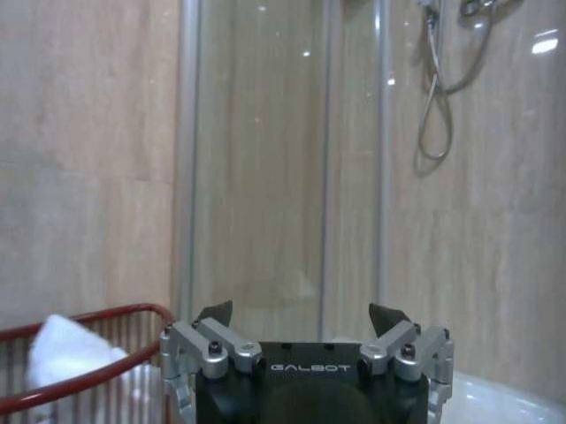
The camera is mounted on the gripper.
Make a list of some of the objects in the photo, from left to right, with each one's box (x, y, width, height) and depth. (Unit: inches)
red rimmed basket: [0, 304, 173, 120]; 14.8 in
white towel: [27, 315, 134, 109]; 15.0 in
glass shower door: [191, 0, 135, 340]; 23.2 in

